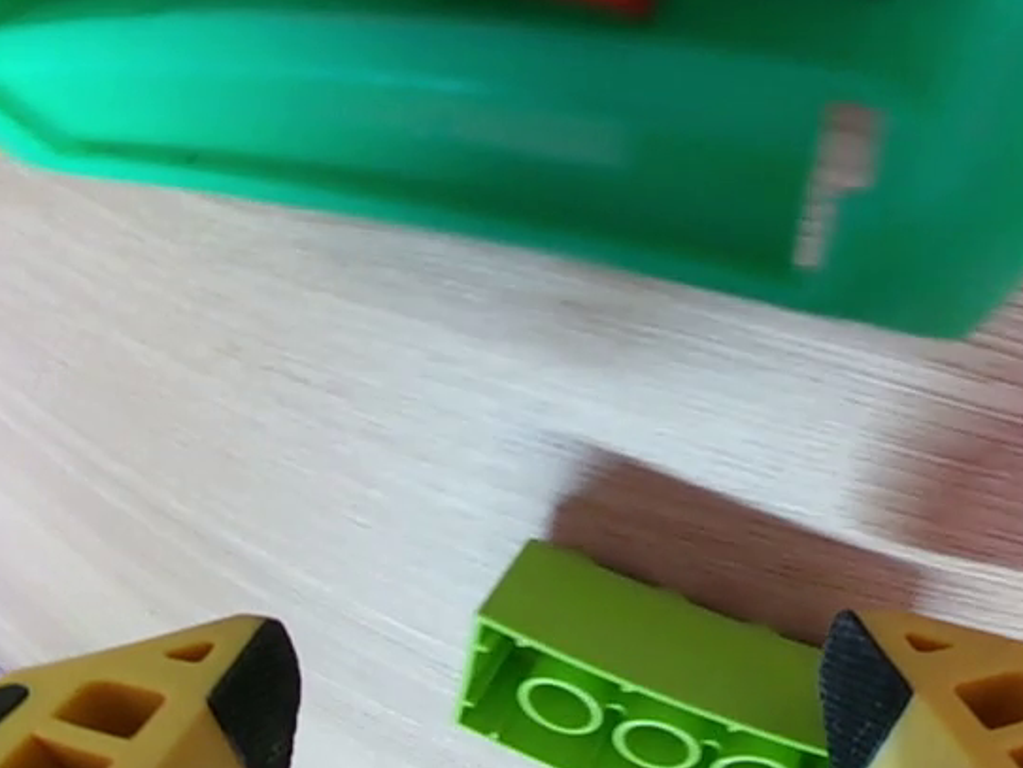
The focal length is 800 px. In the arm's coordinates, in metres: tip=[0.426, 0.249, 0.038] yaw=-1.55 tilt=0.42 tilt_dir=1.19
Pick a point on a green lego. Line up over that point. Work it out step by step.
Green lego: pixel (655, 699)
Going straight down, the gripper lands at: (637, 534)
Offset right in the picture: about 0.011 m
Offset up in the picture: about -0.010 m
Picture right, in the arm's axes = (cos(yaw), sin(yaw)) = (cos(-1.55), sin(-1.55)) = (0.021, -1.000)
Picture up, in the arm's axes = (-sin(yaw), cos(yaw)) = (1.000, 0.021)
Move = offset right * picture right + offset up * picture up = 0.011 * (0.021, -1.000) + (-0.010) * (1.000, 0.021) = (-0.010, -0.011) m
Target = tip + move = (0.426, 0.249) + (-0.010, -0.011) = (0.416, 0.238) m
Length of the move = sqrt((-0.010)^2 + (-0.011)^2) = 0.015 m
Lined up to begin with (within 0.02 m)? 0.015 < 0.02, so yes
